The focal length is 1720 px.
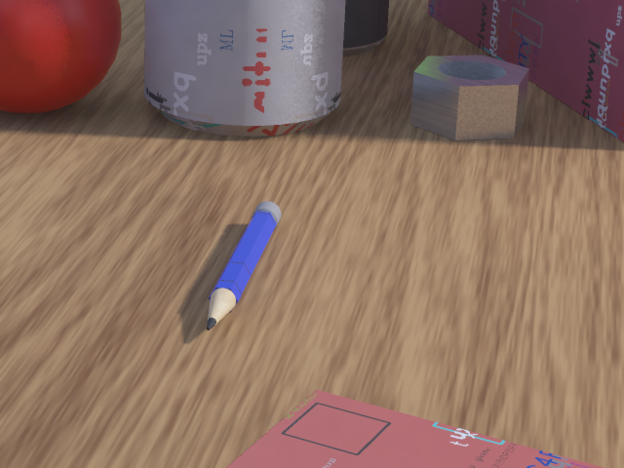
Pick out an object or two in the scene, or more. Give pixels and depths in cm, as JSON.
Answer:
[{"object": "pencil", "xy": [243, 261], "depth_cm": 48.3}]

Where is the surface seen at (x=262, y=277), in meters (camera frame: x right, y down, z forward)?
(-0.014, 0.012, 0.493)

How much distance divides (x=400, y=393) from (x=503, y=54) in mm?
308

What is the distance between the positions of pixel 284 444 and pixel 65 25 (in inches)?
11.15

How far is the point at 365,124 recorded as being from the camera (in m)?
0.629

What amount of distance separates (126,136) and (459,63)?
0.128 m

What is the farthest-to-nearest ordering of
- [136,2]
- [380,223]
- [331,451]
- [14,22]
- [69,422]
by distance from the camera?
[136,2]
[14,22]
[380,223]
[69,422]
[331,451]

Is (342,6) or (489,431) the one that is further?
(342,6)

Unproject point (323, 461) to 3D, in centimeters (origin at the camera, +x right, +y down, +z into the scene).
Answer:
(0.2, 4.5, 33.7)

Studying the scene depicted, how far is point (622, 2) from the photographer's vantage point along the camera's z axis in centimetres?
61.3

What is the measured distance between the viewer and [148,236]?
51.8 cm

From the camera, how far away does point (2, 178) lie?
0.558 metres

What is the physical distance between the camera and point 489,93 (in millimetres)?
612

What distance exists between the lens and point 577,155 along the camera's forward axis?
0.607m

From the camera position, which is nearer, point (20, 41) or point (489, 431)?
point (489, 431)

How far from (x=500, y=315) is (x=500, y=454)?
0.446 ft

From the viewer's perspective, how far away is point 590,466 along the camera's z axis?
340mm

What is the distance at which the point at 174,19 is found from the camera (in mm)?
597
